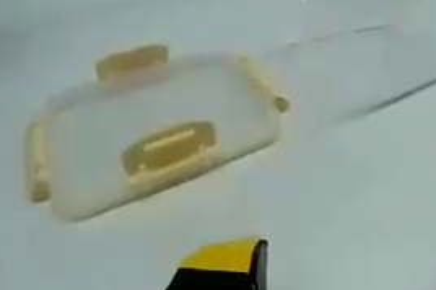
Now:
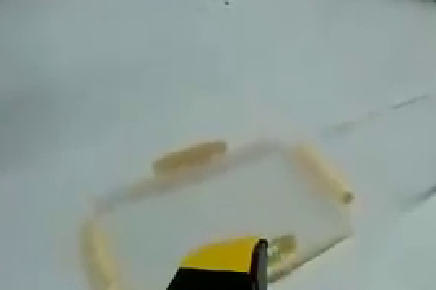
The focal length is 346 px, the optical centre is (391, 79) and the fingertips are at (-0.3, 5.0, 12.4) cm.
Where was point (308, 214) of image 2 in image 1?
[240, 118]
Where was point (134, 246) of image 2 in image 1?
[72, 143]
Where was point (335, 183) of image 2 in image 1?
[269, 90]
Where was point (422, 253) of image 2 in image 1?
[354, 163]
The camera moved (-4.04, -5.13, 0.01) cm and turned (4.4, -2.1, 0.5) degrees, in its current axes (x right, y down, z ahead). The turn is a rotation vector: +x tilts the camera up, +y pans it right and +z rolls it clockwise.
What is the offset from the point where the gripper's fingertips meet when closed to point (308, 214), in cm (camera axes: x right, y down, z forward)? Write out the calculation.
Same point in image 1: (240, 118)
Lens distortion: too large to triangulate
Depth ≈ 23.6 cm
Right of the camera ≈ -6.1 cm
Down from the camera ≈ 9.9 cm
Offset = (right, down, depth) - fingertips = (-6.1, 9.9, 23.6) - (-0.3, 5.0, 12.4) = (-5.8, 4.9, 11.2) cm
Between the fingers? no
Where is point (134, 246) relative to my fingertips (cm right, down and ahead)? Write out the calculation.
Same point in image 1: (72, 143)
Lens distortion: too large to triangulate
Depth ≈ 16.0 cm
Right of the camera ≈ -16.9 cm
Down from the camera ≈ 10.9 cm
Offset = (right, down, depth) - fingertips = (-16.9, 10.9, 16.0) - (-0.3, 5.0, 12.4) = (-16.6, 5.9, 3.6) cm
Between the fingers? no
